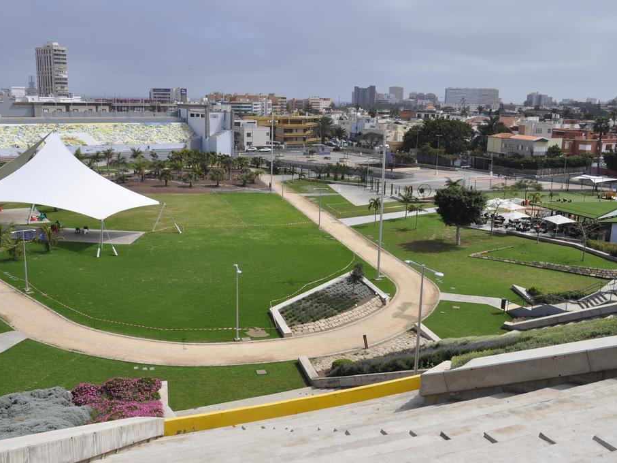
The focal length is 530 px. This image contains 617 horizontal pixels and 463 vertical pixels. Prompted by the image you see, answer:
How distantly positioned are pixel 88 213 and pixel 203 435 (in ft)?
85.3

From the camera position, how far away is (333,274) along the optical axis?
105ft

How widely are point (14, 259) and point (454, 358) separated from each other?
1083 inches

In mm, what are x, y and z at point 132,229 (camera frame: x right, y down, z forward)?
(-13470, -130, 40834)

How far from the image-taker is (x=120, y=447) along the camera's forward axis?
11.8 m

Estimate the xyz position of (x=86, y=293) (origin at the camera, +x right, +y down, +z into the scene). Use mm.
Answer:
(-11320, 3167, 27180)

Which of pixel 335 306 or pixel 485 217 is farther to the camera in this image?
pixel 485 217

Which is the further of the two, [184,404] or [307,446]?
[184,404]

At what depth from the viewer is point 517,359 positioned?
12933 millimetres

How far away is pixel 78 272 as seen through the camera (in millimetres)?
30444

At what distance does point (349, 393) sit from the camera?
16.2 m

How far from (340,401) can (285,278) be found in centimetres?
1498

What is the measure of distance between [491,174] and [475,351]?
218 ft

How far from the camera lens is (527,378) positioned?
1280 centimetres

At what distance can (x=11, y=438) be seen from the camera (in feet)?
36.7

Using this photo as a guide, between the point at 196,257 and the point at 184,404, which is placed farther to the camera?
the point at 196,257

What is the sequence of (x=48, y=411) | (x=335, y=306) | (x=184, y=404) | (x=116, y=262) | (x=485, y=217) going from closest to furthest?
(x=48, y=411) → (x=184, y=404) → (x=335, y=306) → (x=116, y=262) → (x=485, y=217)

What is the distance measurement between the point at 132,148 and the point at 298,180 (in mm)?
27020

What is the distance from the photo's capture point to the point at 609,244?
1452 inches

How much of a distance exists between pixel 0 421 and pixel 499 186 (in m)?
63.8

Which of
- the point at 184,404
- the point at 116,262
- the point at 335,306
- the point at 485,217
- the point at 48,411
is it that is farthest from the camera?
the point at 485,217

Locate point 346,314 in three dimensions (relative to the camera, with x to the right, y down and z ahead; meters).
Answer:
(1.89, 4.10, 26.50)

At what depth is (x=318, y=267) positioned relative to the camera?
33.3m
